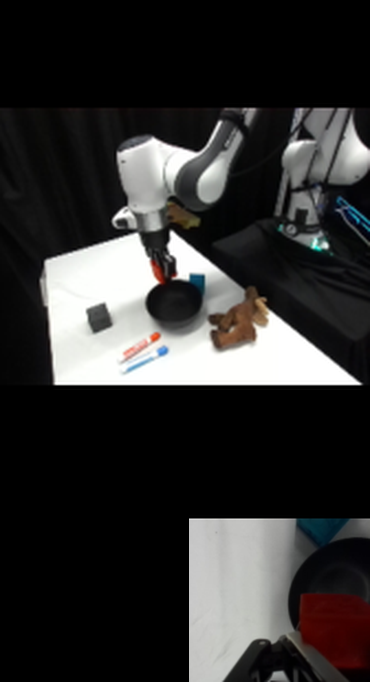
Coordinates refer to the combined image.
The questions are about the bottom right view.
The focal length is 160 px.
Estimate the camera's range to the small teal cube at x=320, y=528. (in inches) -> Roughly 8.7 in from the viewpoint.
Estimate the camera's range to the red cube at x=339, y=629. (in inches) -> Roughly 3.8 in from the viewpoint.
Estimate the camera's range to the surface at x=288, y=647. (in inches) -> Roughly 3.9 in from the viewpoint.
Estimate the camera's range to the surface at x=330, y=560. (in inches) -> Roughly 10.1 in from the viewpoint.
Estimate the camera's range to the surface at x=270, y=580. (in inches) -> Roughly 11.2 in from the viewpoint.
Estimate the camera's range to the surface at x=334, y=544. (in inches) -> Roughly 8.5 in from the viewpoint.
